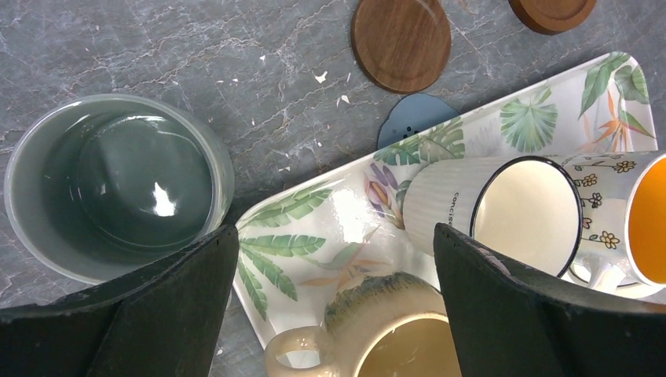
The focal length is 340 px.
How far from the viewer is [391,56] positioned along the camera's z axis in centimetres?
27.5

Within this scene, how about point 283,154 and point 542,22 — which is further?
point 542,22

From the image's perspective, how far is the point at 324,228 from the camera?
0.273 m

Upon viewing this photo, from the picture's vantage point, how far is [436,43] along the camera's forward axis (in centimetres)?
28.6

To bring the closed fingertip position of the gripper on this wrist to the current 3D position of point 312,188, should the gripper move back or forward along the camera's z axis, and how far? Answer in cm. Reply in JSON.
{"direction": "forward", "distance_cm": 11.6}

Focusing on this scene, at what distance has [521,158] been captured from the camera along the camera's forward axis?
20.4 cm

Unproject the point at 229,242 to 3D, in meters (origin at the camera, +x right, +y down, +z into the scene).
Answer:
(-0.044, 0.021, 0.138)

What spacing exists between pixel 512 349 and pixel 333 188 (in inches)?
7.88

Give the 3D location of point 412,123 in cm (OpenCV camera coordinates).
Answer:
(6.3, -5.6, 29.1)

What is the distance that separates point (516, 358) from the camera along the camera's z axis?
0.263ft

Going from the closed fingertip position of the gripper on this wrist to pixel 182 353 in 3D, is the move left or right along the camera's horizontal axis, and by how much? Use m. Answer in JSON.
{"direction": "left", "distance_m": 0.042}

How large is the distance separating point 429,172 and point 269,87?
5.53 inches

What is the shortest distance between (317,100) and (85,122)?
0.498 ft

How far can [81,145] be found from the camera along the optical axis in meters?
0.209

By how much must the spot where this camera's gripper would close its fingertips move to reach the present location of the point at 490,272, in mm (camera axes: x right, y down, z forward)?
(44, 4, -56)

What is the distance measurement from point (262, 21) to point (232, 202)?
0.135 m

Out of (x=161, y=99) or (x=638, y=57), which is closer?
(x=161, y=99)

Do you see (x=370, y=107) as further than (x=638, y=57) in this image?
No

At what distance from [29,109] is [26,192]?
0.317ft

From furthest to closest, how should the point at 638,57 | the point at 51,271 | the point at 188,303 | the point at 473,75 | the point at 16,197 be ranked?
the point at 638,57
the point at 473,75
the point at 51,271
the point at 16,197
the point at 188,303

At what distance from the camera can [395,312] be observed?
0.204 metres

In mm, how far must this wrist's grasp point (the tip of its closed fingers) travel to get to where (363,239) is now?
138

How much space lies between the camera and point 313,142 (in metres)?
0.269

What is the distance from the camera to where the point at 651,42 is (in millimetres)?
373

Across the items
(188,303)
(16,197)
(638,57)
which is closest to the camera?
(188,303)

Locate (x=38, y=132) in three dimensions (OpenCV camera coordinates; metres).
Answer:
(-0.131, -0.025, 0.147)

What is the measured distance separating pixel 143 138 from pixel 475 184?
221mm
